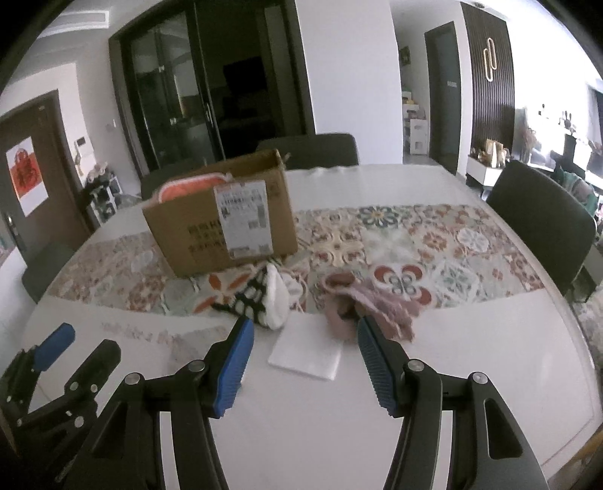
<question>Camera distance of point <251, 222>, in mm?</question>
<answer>Around 346 mm.</answer>
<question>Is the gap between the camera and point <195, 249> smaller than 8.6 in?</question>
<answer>No</answer>
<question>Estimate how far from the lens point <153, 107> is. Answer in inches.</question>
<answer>51.8 in from the camera.</answer>
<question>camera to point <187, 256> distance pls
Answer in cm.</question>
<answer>It's roughly 36.2 cm from the lens.</answer>
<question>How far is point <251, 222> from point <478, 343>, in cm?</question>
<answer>36.4 cm or so.</answer>
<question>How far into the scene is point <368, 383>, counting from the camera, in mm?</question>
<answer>Around 217 mm.</answer>
